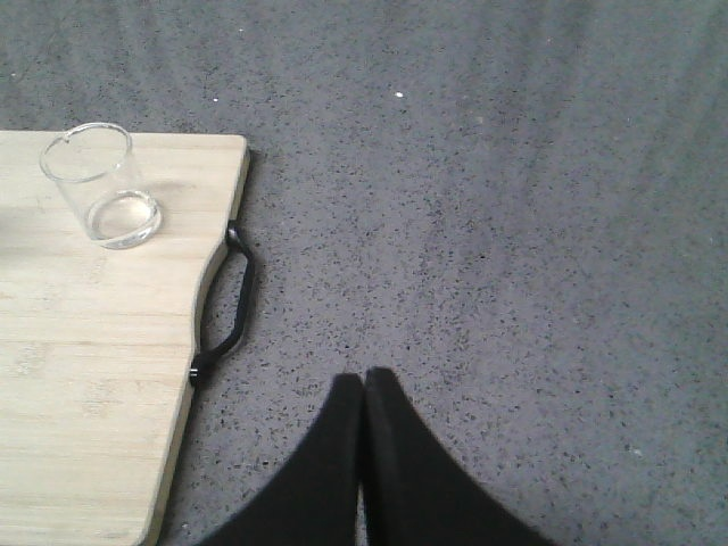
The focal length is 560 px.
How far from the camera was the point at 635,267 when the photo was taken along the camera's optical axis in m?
0.355

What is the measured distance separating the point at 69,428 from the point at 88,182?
127mm

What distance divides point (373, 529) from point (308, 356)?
0.222m

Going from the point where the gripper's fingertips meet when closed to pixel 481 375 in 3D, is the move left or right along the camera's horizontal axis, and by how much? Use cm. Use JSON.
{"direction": "right", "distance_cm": 6.2}

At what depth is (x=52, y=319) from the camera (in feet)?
1.023

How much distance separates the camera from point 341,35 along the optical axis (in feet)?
1.738

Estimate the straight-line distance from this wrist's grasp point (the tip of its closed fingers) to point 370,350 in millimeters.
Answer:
202

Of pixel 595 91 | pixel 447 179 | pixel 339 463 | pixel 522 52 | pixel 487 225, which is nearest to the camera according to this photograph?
pixel 339 463

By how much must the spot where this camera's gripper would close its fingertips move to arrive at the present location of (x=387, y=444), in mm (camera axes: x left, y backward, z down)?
(-2, 33, -4)

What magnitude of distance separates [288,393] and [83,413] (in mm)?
100

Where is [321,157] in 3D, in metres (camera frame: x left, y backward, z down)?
(0.036, -0.422, -0.079)

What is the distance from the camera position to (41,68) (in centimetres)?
49.5

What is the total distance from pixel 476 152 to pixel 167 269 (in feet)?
0.781

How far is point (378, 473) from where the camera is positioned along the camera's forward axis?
3.26 inches

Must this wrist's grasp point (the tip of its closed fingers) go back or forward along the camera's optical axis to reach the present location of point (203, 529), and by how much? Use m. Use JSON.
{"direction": "forward", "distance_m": 0.140}

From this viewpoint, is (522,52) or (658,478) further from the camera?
(522,52)

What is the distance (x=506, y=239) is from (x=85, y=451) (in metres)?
0.269

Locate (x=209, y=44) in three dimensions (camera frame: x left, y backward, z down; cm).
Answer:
(14.7, -51.9, -20.0)

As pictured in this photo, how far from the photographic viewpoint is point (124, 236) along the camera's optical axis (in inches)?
13.00

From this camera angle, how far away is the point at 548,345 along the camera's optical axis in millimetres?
320

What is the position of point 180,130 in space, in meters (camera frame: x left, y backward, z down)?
(0.149, -0.443, -0.104)

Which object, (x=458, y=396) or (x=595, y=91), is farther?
(x=595, y=91)

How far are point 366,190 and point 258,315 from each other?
0.125m

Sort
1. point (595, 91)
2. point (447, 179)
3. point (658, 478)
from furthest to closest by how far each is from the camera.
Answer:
point (595, 91) > point (447, 179) > point (658, 478)

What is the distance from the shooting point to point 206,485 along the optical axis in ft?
0.887

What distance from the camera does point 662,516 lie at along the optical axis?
263 millimetres

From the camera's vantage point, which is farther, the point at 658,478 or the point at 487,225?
the point at 487,225
